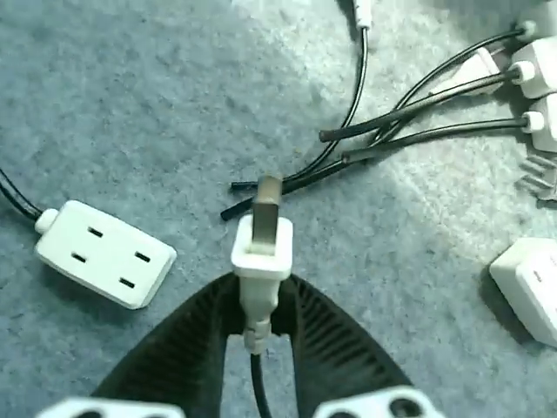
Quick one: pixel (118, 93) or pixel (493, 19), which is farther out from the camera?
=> Pixel (493, 19).
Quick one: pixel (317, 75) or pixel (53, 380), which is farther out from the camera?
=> Pixel (317, 75).
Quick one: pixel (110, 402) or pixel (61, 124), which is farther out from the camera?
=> Pixel (61, 124).
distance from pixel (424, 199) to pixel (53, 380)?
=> 0.193 meters.
